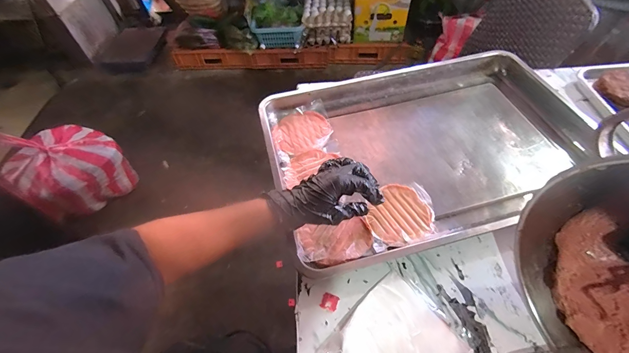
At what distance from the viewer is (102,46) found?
2.206m

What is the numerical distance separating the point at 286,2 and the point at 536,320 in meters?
1.836

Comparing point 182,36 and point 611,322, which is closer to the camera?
point 611,322

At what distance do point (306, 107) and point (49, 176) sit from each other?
1192 mm

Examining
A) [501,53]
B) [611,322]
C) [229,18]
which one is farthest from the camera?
[229,18]

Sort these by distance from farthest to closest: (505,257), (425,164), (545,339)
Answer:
(425,164), (505,257), (545,339)

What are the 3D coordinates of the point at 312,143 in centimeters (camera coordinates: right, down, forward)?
(-0.3, -6.6, 57.4)

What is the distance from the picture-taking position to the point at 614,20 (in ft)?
4.819

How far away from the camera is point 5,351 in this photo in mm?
159

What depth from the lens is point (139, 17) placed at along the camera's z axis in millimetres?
2197

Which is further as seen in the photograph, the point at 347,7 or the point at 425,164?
the point at 347,7

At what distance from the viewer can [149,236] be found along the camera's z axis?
34.6 centimetres

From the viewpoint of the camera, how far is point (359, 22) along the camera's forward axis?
5.659 feet

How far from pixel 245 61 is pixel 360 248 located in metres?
1.773

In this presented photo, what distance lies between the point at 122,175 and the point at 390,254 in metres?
1.287

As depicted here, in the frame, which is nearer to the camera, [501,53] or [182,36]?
[501,53]

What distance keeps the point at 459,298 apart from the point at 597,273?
0.526ft

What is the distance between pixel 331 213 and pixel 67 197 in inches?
49.33

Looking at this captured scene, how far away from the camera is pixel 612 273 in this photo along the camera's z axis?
0.333m

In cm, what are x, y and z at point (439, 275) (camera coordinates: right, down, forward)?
(18.7, 14.8, 43.1)

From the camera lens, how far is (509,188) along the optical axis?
1.666ft

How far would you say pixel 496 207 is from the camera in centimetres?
49.3

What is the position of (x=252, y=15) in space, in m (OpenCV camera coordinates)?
(-0.365, -0.952, 1.734)
